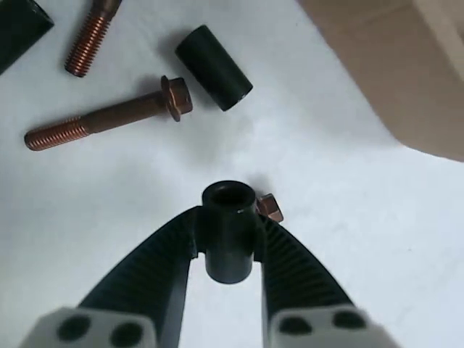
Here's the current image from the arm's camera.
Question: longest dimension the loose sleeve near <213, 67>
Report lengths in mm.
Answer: 33 millimetres

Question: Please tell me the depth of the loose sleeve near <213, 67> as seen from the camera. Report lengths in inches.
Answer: 5.3 inches

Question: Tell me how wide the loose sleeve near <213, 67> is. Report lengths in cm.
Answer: 1.6 centimetres

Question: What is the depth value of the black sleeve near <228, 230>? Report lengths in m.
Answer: 0.112 metres

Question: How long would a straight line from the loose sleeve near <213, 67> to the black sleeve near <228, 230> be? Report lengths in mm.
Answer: 67 millimetres

